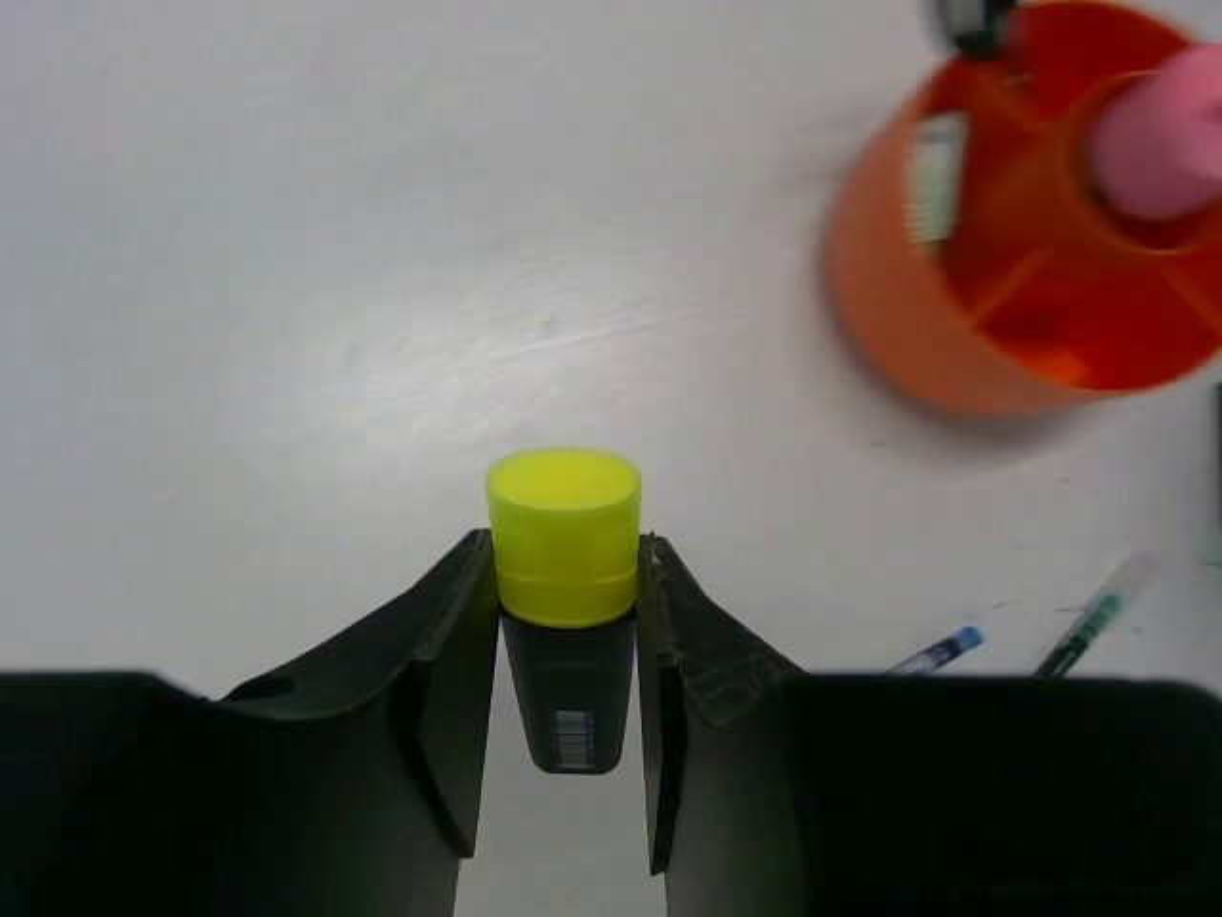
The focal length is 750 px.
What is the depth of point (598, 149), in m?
0.356
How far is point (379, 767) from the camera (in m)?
0.065
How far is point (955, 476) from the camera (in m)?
0.360
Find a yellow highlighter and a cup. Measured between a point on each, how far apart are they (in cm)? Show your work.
Yellow highlighter: pixel (562, 535), depth ≈ 12.6 cm
Cup: pixel (955, 325), depth ≈ 25.9 cm
Offset in the image plane ≈ 14.4 cm
Depth offset = 25.9 − 12.6 = 13.3 cm
Total distance = √(offset in the image plane² + depth offset²) = √(14.4² + 13.3²) = 19.6 cm
